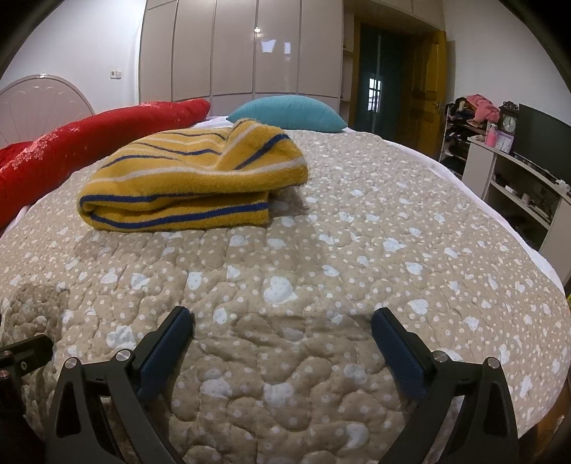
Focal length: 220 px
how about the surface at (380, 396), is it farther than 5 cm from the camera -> Yes.
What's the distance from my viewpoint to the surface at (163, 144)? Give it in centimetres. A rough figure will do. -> 19 cm.
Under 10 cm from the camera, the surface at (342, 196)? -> No.
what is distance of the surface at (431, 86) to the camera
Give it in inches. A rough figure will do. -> The surface at (431, 86) sits about 64 in away.
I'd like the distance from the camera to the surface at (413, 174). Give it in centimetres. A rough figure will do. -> 32 cm, roughly.
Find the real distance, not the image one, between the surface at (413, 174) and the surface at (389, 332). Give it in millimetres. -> Best guess: 339 mm.
